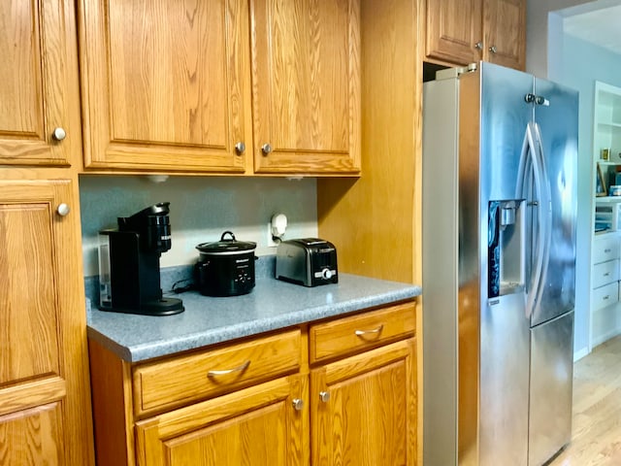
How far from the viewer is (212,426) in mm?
1432

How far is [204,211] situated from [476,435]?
1.36 metres

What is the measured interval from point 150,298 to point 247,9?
3.30ft

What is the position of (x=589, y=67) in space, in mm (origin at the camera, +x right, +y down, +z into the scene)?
(2092, -1240, 3867)

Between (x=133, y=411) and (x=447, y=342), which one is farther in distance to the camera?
(x=447, y=342)

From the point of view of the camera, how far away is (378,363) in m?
1.87

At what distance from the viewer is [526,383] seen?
214 centimetres

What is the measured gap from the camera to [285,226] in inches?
88.8

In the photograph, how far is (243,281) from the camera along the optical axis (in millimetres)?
1832

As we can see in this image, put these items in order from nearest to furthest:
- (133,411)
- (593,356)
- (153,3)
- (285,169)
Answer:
1. (133,411)
2. (153,3)
3. (285,169)
4. (593,356)

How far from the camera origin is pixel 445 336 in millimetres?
2012

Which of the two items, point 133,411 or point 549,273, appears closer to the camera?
point 133,411

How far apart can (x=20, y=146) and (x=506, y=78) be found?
1.62 m

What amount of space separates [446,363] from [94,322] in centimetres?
130

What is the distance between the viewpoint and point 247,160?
5.86 ft

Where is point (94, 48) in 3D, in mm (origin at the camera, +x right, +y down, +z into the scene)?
(-593, -508, 1416)

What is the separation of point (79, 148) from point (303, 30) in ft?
3.04

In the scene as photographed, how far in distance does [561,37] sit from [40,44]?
2329 millimetres

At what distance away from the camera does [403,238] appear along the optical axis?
203 cm

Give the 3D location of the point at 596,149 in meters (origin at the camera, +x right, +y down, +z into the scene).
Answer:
(2.18, -0.63, 3.94)

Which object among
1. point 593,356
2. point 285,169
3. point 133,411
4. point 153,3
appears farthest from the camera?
point 593,356

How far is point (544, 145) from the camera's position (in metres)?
2.11

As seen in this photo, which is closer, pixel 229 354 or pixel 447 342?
pixel 229 354
